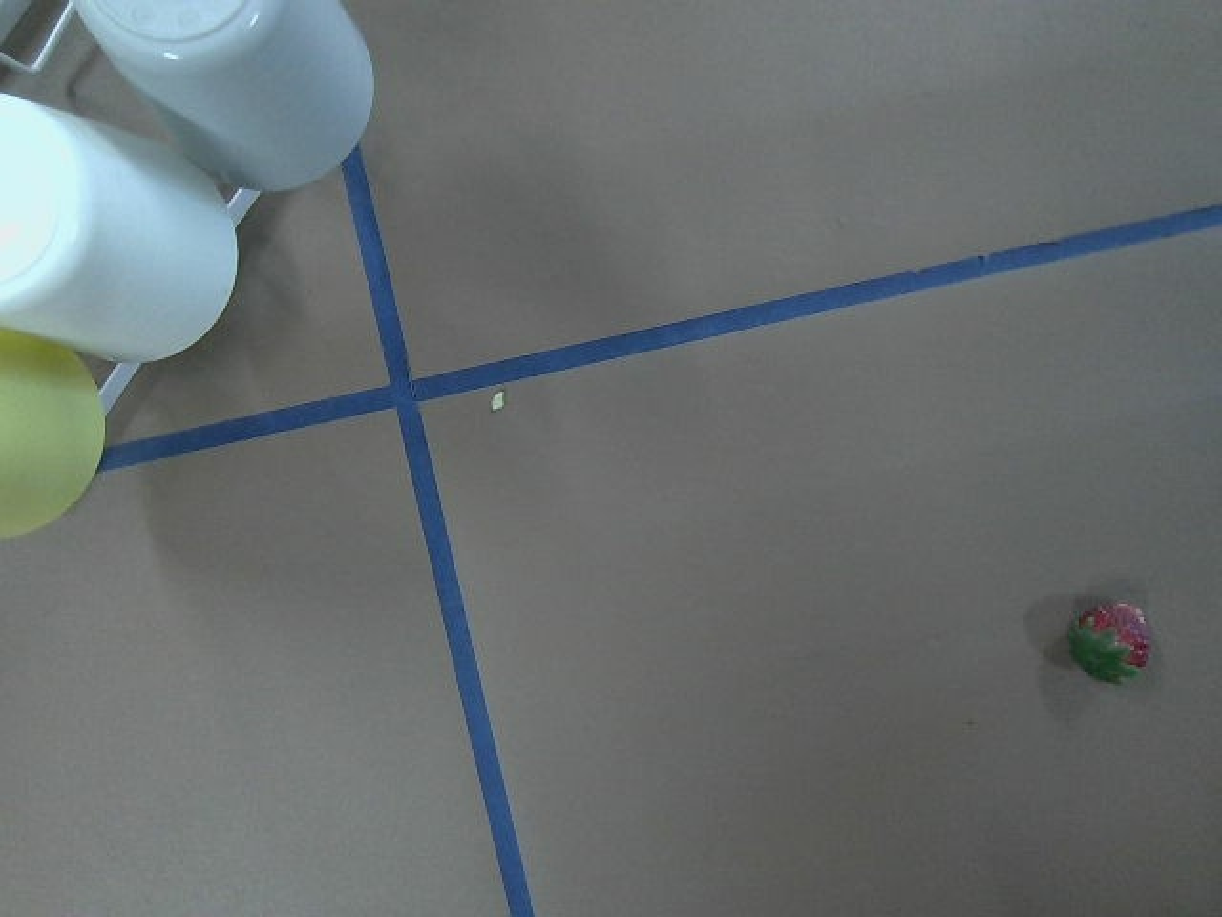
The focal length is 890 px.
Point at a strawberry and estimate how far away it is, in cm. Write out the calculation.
Pixel: (1110, 635)
Endpoints: (1109, 604), (1109, 681)
Span in the image = 681 - 604 = 77 px
True span ~ 3.3 cm
Depth = focal length * true span / span in the image = 890 * 3.3 / 77 = 38.1 cm
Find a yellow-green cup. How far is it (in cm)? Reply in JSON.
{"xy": [52, 419], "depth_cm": 27.6}
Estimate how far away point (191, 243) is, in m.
0.28
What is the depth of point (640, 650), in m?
0.39
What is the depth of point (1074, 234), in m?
0.41
